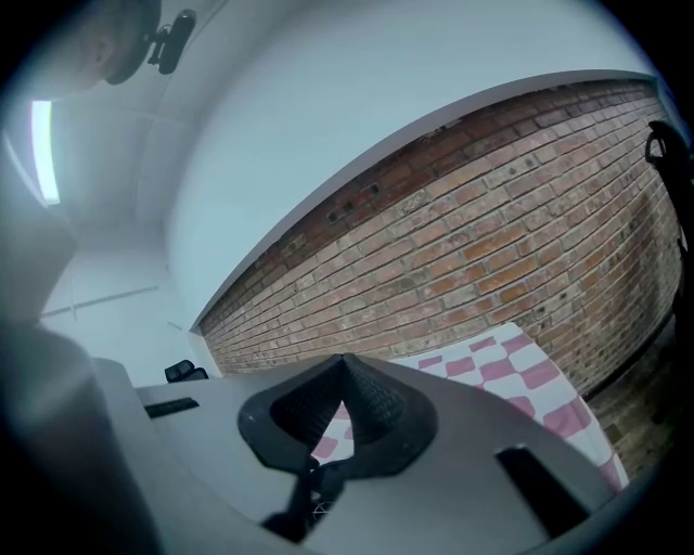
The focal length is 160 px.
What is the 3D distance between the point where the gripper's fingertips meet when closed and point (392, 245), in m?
0.49

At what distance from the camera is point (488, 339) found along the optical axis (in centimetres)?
40.1

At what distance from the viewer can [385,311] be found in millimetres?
592

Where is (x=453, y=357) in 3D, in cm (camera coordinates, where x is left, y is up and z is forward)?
(-33.5, -25.5, 43.3)

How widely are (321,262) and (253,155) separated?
59.4 centimetres

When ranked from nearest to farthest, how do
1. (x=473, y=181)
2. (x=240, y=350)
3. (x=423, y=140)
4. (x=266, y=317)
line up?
(x=473, y=181) → (x=423, y=140) → (x=266, y=317) → (x=240, y=350)

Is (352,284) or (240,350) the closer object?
(352,284)

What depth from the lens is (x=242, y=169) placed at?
62.8 centimetres

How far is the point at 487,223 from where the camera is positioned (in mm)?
405

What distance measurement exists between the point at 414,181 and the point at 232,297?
4.288ft

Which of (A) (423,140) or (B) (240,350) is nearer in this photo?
(A) (423,140)

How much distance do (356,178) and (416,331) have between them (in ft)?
1.98

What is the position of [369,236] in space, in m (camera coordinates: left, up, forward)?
(-0.079, 0.141, 0.575)

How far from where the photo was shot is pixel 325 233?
2.120 ft

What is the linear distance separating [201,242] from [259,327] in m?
0.75

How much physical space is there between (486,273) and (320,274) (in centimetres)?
61.2

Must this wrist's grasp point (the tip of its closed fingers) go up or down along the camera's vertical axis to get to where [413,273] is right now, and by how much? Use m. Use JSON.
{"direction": "up", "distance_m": 0.062}

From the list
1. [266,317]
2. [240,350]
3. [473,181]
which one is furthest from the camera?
[240,350]

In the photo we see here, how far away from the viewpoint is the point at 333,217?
62.0 cm

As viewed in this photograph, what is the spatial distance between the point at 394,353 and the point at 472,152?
0.78 meters

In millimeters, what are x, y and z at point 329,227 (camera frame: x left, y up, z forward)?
(72, 196, 635)

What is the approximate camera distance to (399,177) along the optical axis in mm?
493

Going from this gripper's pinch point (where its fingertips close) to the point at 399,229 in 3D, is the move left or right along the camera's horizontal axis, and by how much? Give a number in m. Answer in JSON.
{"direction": "right", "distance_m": 0.183}

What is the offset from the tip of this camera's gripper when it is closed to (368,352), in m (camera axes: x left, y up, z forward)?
(-0.095, -0.269, 0.544)

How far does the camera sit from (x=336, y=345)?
713 millimetres

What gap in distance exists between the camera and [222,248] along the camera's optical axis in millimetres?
786

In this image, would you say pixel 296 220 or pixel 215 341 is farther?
pixel 215 341
